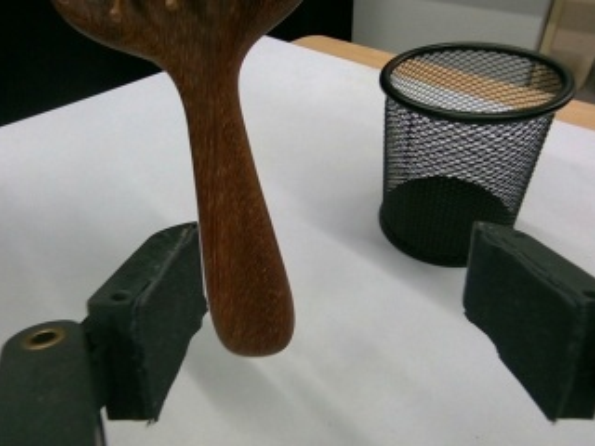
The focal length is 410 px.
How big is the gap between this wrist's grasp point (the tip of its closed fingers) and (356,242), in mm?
147

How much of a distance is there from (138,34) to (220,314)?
93 millimetres

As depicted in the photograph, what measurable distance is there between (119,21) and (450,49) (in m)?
0.184

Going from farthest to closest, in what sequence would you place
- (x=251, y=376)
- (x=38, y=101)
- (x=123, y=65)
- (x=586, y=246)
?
(x=123, y=65) → (x=38, y=101) → (x=586, y=246) → (x=251, y=376)

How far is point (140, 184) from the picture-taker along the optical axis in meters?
0.326

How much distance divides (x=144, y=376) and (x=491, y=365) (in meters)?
0.174

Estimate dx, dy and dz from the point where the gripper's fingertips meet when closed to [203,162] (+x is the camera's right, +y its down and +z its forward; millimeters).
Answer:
(-39, -26, 16)

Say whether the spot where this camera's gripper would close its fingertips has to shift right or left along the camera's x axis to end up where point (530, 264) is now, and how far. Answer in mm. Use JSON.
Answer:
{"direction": "right", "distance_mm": 34}

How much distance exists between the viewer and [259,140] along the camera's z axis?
36.5 centimetres

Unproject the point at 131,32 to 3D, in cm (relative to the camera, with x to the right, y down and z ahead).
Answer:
(-4.7, -5.4, 11.5)

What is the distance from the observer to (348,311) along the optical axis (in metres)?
0.218

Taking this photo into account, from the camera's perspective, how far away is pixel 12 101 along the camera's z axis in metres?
0.801

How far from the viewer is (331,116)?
388 mm

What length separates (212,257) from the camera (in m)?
0.137

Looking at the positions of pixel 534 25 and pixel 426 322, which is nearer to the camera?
pixel 426 322

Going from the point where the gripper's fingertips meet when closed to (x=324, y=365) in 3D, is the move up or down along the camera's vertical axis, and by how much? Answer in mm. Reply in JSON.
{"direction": "down", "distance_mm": 62}

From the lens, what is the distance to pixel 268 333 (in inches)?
5.77

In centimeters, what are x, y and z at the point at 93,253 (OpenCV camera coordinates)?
(-13.5, 2.0, 26.9)

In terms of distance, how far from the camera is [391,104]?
0.667 feet

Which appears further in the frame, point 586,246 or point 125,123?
point 125,123

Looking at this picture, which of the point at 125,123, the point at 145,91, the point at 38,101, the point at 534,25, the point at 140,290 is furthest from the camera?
the point at 534,25

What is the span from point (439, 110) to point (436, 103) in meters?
0.058

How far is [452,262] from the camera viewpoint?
9.19 inches

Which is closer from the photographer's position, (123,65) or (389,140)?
(389,140)

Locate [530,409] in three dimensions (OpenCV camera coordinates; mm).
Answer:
(100, 80, 172)

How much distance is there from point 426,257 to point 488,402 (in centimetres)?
8.5
